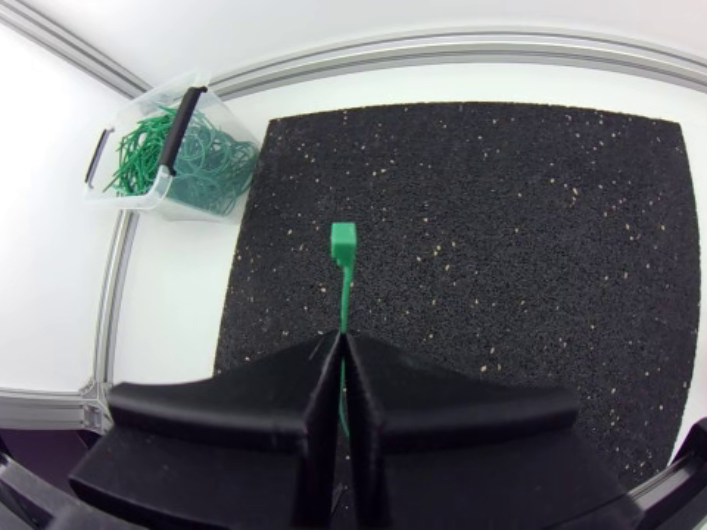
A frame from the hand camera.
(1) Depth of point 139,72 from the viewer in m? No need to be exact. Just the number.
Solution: 0.54
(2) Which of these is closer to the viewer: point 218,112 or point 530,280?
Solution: point 530,280
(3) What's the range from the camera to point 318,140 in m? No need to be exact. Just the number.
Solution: 0.44
